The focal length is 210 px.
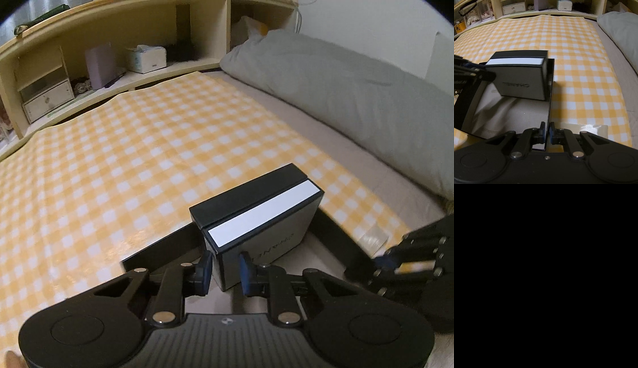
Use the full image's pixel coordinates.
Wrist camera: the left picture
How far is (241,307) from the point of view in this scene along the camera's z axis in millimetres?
202

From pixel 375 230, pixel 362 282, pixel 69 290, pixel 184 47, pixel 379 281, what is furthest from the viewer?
pixel 184 47

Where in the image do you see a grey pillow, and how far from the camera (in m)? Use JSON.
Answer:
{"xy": [354, 93], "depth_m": 0.356}

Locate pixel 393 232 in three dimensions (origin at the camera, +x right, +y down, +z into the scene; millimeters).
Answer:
(263, 41, 255)

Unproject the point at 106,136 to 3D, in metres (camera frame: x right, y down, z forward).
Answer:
(-0.244, -0.143, 0.366)

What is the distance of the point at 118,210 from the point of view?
0.27 meters

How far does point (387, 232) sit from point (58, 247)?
48.9 cm

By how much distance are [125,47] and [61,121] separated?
0.37 metres

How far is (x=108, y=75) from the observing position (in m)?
0.48

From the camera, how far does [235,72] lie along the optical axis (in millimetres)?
528

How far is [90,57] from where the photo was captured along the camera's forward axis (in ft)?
1.29

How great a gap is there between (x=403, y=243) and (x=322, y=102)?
37.6cm

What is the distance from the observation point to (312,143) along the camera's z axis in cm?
37.9

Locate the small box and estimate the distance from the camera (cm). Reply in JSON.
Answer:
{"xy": [257, 218], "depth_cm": 16.1}

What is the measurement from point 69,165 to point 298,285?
42.0 cm

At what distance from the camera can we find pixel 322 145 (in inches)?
15.32

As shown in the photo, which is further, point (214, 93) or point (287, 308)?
point (214, 93)

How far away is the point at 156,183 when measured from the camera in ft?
0.99

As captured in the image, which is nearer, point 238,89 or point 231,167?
point 231,167
